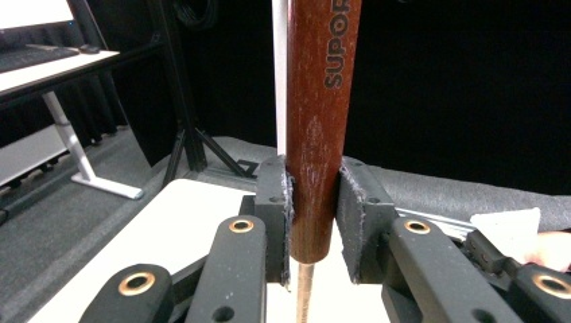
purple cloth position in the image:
Not in this picture.
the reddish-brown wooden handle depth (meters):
0.08
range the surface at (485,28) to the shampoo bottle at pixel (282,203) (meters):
Shampoo bottle not found.
